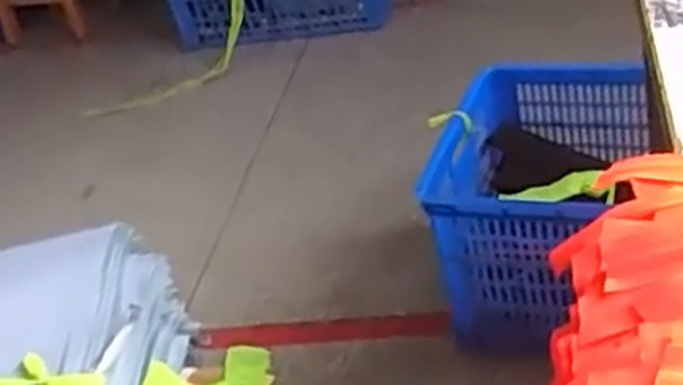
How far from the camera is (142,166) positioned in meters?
2.427

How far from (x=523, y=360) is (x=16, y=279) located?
29.92 inches

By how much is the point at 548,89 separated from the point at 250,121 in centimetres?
96.8

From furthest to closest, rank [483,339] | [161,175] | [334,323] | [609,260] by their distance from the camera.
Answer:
[161,175] → [334,323] → [483,339] → [609,260]

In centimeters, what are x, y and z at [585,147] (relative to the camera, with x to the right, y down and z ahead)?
(44.3, -8.1, 163.8)

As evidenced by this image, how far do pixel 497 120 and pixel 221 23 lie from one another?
3.809 feet

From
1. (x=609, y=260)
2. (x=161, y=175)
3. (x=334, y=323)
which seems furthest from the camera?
(x=161, y=175)

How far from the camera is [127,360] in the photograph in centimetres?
132.5

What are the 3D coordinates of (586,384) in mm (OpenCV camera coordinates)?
(113, 88, 420)

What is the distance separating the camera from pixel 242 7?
8.298 feet

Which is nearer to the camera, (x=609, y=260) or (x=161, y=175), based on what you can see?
(x=609, y=260)

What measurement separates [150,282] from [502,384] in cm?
55.5

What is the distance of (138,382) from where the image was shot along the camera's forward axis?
1303 mm

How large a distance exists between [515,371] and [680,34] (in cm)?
85.0

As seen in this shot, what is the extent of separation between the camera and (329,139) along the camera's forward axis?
7.624 ft

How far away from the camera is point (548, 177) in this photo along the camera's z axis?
1565mm

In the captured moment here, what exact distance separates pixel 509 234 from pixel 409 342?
31.5cm

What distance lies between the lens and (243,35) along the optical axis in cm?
268.0

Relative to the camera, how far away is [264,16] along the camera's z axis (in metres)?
2.600

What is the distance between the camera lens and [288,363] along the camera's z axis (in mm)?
1566

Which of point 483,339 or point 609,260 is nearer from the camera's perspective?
point 609,260

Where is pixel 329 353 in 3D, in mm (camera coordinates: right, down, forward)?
(-16, 265, 1576)
